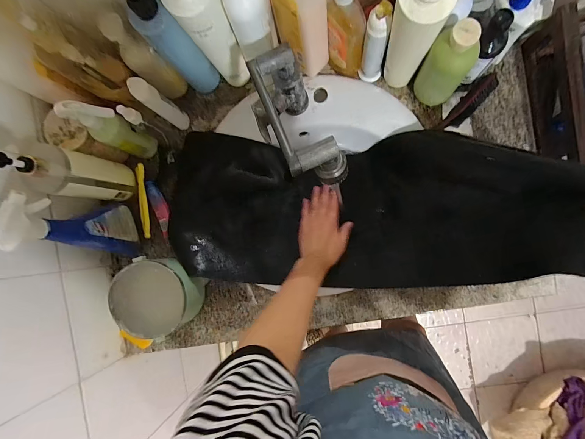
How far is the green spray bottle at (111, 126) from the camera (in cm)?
51.4
